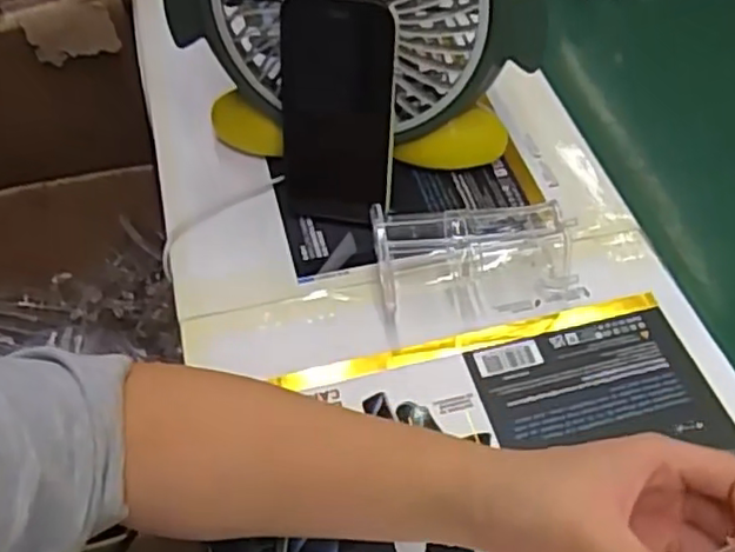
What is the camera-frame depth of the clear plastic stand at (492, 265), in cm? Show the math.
Opposite edges: (379, 283), (570, 238)
Physical span across the line of sight ≈ 13.1 cm
Span in pixels = √((570 − 379)² + (283 − 238)²) = 196 px
Focal length ≈ 760 px
Depth = focal length × physical span ÷ span in pixels = 760 × 13.1 ÷ 196 = 50.8 cm
